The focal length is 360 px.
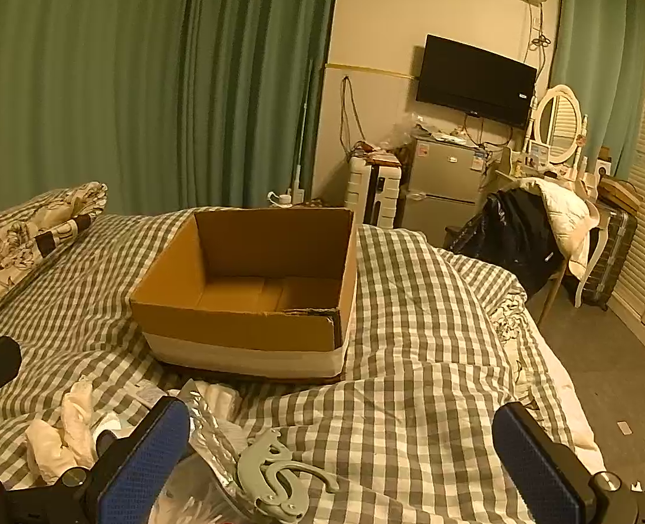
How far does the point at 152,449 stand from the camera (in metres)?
0.078

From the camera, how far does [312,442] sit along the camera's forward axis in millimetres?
259

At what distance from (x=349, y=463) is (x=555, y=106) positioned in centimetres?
241.3

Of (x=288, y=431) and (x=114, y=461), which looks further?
(x=288, y=431)

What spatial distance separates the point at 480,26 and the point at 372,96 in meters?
0.844

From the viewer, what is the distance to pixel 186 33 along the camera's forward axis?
184.4cm

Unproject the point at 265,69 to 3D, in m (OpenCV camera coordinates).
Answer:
(-0.361, -1.184, 1.988)

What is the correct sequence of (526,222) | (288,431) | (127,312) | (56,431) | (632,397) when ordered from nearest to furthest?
(56,431)
(288,431)
(127,312)
(526,222)
(632,397)

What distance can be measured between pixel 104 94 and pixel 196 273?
1350 mm

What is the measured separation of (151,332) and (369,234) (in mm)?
328

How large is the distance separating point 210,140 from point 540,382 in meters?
2.253

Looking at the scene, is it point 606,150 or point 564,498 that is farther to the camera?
point 606,150

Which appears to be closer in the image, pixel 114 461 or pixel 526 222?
pixel 114 461

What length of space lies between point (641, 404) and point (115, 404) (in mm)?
2023

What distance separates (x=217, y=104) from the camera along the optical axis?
2.085m

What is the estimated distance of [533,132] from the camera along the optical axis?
6.173ft

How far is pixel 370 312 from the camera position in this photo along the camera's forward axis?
0.444 meters

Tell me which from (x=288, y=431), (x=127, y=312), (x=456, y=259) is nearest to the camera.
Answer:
(x=288, y=431)

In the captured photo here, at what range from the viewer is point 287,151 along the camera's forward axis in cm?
222.9

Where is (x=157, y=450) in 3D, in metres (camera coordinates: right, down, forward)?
(-0.045, 0.049, 0.080)

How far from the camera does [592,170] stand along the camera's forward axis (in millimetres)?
1906

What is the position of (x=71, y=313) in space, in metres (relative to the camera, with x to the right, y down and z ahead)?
(-0.375, 0.067, 0.442)

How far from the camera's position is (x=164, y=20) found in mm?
1594
